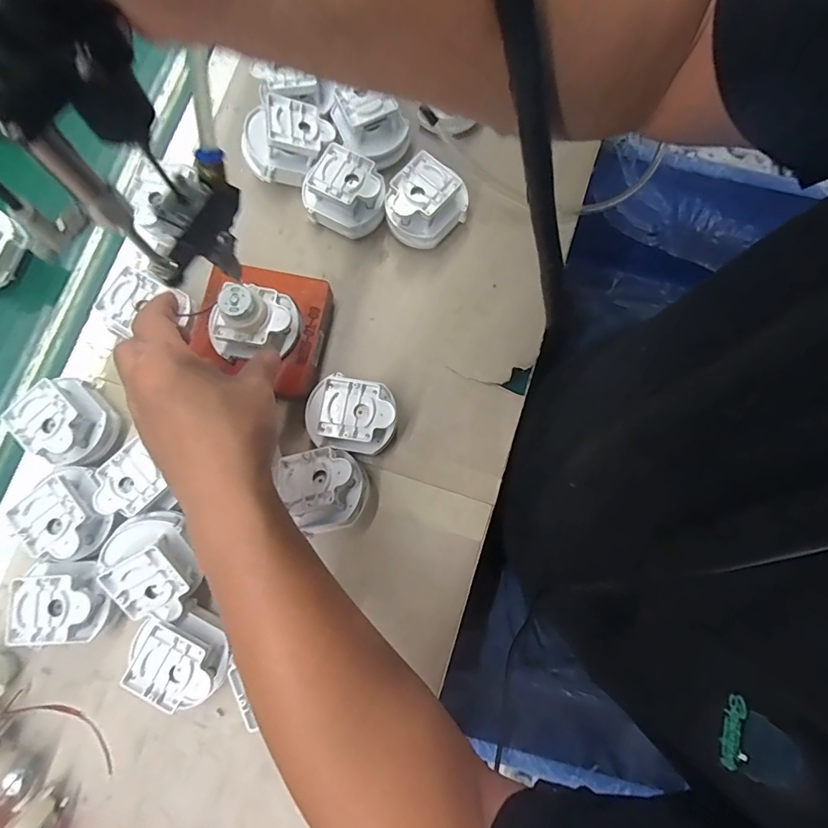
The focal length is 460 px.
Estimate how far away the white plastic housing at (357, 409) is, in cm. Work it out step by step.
Endpoints: (304, 415), (397, 415)
Real size: about 7.4 cm
Apparent size = 397 - 304 = 93 px
Depth = focal length * real size / apparent size = 460 * 7.4 / 93 = 36.6 cm
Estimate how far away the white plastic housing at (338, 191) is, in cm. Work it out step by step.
Endpoints: (304, 177), (384, 218)
Real size: about 7.6 cm
Apparent size = sqrt((384 - 304)^2 + (218 - 177)^2) = 90 px
Depth = focal length * real size / apparent size = 460 * 7.6 / 90 = 38.8 cm
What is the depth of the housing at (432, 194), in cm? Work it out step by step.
Endpoints: (455, 172), (393, 235)
Real size: about 7.6 cm
Apparent size = sqrt((455 - 393)^2 + (235 - 172)^2) = 88 px
Depth = focal length * real size / apparent size = 460 * 7.6 / 88 = 39.7 cm
